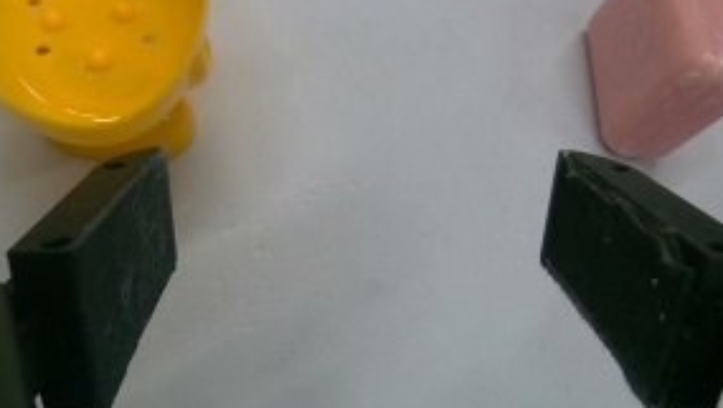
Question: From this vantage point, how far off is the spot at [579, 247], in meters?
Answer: 0.099 m

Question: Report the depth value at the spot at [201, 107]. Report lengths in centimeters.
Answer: 19.3 cm

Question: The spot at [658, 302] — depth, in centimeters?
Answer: 8.0 cm

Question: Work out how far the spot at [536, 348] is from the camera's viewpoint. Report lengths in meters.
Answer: 0.182 m

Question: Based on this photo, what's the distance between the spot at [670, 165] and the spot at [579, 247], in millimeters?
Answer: 168 mm

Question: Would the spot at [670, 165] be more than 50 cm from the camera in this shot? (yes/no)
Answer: no

